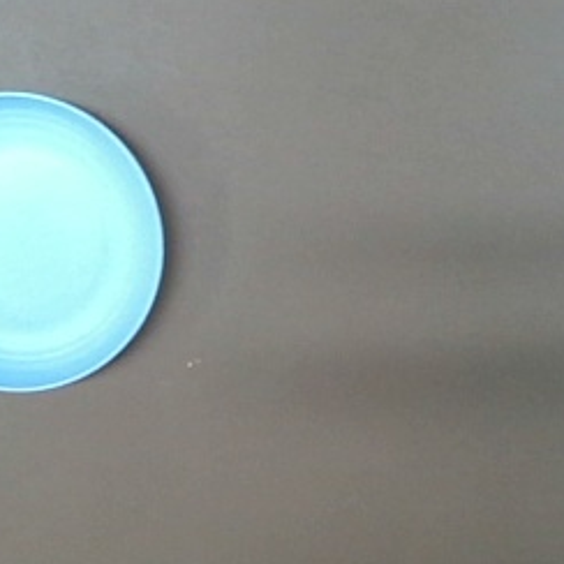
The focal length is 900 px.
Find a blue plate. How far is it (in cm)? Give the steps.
Pixel: (12, 241)
Endpoints: (13, 93), (13, 389)
Size in the image = 389 − 93 = 296 px
True size ≈ 19.7 cm
Depth = focal length × true size / size in the image = 900 × 19.7 / 296 = 59.9 cm
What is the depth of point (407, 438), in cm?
62.5
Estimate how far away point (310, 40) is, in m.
0.58
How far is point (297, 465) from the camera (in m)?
0.63
